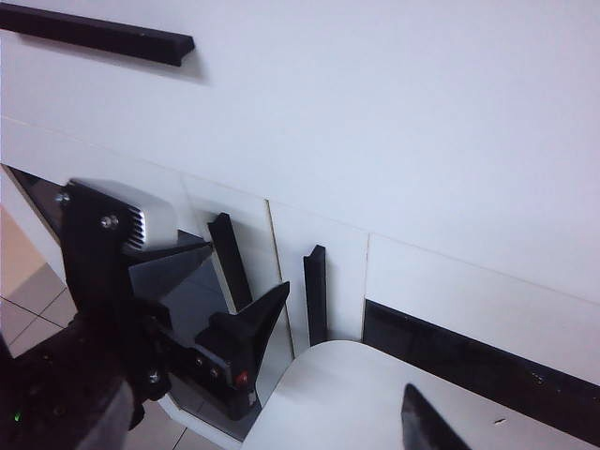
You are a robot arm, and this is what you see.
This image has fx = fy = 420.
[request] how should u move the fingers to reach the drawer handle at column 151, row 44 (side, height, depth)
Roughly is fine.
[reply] Left: 7 cm, up: 5 cm, forward: 16 cm
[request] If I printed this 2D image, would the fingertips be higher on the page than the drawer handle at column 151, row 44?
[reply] No
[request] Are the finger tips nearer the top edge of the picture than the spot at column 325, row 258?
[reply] No
